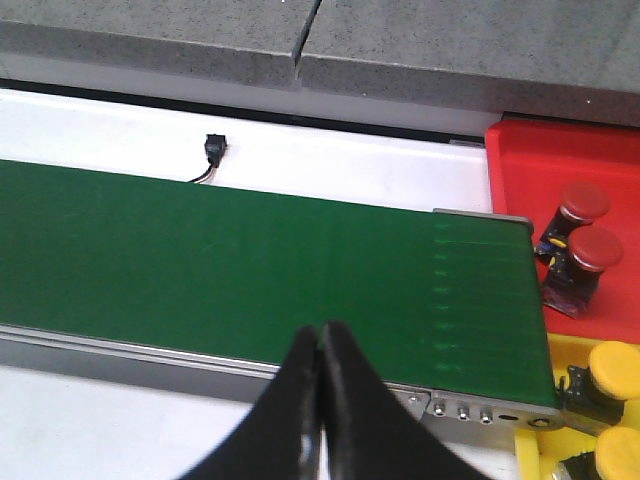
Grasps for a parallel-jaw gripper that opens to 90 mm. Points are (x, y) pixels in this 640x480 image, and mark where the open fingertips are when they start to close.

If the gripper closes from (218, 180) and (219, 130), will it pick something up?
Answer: No

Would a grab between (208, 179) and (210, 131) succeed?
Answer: No

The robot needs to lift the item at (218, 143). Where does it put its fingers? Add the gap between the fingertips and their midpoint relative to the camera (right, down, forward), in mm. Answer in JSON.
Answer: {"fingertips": [[186, 149], [247, 150]], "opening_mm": 67, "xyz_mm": [-110, -86, 542]}

